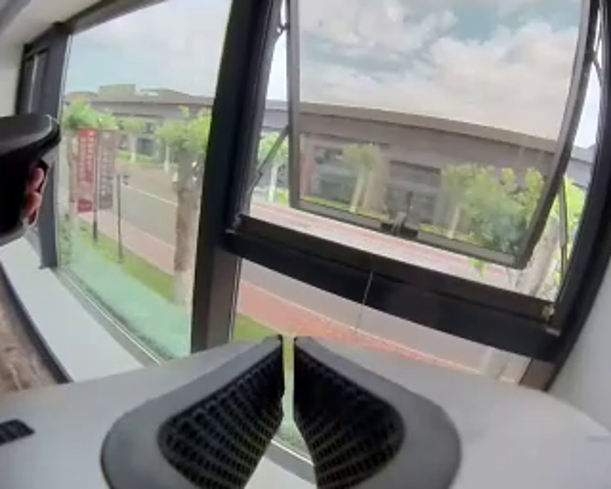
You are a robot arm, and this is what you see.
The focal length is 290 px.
How far back from the lens is pixel x=216, y=279? No need to be exact.

0.8 meters

At what distance from the camera does pixel x=25, y=258 appear? No need to be exact.

1.6 meters

Who's closer to the camera, pixel x=125, y=54 or pixel x=96, y=333?

Pixel x=125, y=54

Pixel x=48, y=201 is how far from the camera? No need to be exact.

1.5 meters

Work out how far pixel x=107, y=209 is from the camera's viewpoint. No need to be exact.

1.3 meters

Find out if pixel x=81, y=75 is farther than 2 meters from the camera
Return a boolean.

False

Please give distance of pixel x=25, y=258 from pixel x=96, y=333. No need to be exact.

1.2 meters

